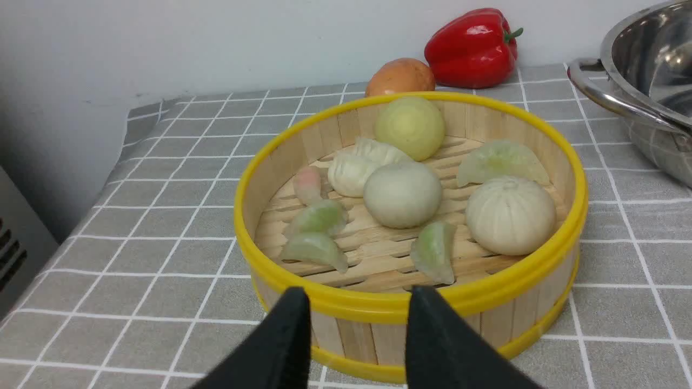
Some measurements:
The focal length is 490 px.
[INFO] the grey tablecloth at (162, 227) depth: 40.5 cm.
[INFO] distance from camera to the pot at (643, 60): 43.8 cm.
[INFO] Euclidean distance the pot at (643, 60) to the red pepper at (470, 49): 15.2 cm.
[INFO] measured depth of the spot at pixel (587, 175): 38.1 cm.
